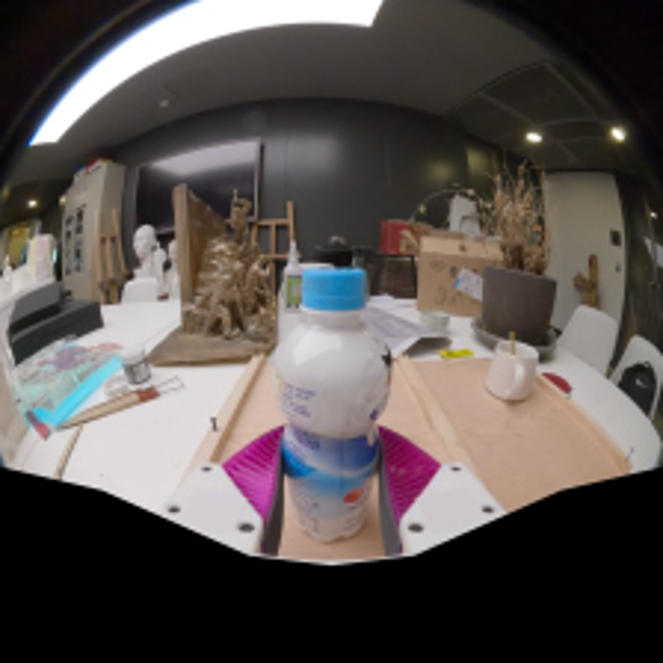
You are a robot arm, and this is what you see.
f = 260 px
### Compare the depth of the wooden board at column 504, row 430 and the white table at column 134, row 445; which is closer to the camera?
The white table

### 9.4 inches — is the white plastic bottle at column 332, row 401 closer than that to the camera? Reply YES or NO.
YES

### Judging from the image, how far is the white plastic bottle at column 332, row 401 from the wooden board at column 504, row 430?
12.5 inches

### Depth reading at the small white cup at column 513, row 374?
12.8 inches

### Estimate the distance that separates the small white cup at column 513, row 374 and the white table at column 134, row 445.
21.7 inches

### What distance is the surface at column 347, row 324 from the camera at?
4.1 inches

